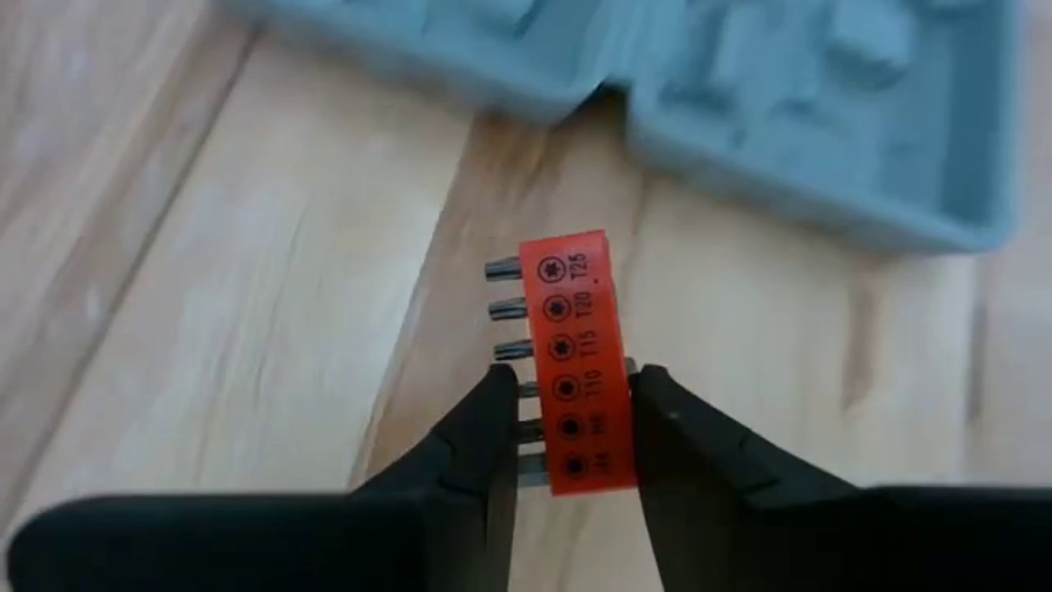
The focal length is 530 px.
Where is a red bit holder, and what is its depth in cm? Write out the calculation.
Pixel: (574, 362)
Opposite edges: (562, 236), (597, 490)
Size in pixels = √((597 − 562)² + (490 − 236)²) = 256 px
Physical size ≈ 4.8 cm
Depth = focal length × physical size ÷ size in pixels = 530 × 4.8 ÷ 256 = 9.9 cm
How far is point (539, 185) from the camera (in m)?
0.16
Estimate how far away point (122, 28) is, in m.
0.15
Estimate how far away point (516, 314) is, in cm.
10.5
